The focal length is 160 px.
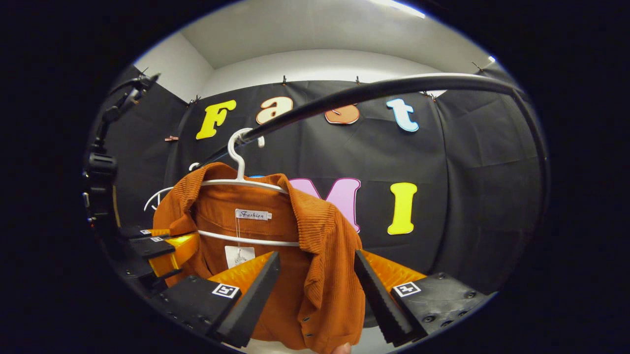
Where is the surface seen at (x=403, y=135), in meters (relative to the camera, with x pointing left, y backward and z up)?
(-0.496, -0.764, 0.293)

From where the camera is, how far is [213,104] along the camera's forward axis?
32.97 inches

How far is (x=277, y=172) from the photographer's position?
743 mm

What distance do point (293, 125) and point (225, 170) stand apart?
652 mm

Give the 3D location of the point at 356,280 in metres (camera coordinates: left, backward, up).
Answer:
(-0.066, -0.204, -0.187)

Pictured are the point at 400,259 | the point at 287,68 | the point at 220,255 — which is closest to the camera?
the point at 220,255

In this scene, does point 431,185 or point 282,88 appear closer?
point 431,185

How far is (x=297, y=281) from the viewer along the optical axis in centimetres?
20.2

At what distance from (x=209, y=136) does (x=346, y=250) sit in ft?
3.36

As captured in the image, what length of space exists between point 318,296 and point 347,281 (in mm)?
62

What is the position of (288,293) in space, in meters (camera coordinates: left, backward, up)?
(0.046, -0.197, -0.215)

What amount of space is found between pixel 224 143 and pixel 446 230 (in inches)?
55.30

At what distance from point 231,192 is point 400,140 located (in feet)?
2.79

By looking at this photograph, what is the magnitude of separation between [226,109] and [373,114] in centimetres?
93.5

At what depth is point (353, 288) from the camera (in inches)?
7.85

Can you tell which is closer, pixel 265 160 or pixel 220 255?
pixel 220 255

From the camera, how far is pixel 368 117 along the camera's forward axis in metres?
0.79

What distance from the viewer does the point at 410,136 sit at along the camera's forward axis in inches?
30.02

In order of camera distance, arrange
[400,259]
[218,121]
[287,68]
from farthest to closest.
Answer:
[287,68] → [218,121] → [400,259]

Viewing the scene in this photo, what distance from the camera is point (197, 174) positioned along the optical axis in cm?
18.0

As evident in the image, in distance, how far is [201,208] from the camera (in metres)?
0.20

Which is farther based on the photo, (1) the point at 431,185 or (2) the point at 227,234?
(1) the point at 431,185

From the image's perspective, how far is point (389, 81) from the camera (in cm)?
9.5
